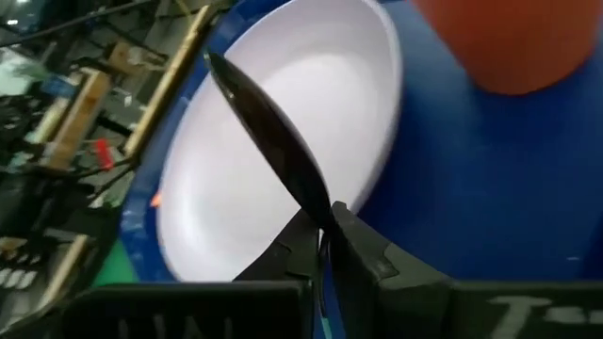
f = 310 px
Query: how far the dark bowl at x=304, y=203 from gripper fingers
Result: About 0.027 m from the dark bowl at x=304, y=203.
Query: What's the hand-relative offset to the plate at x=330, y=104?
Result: Go 0.014 m right, 0.016 m up and 0.158 m forward.
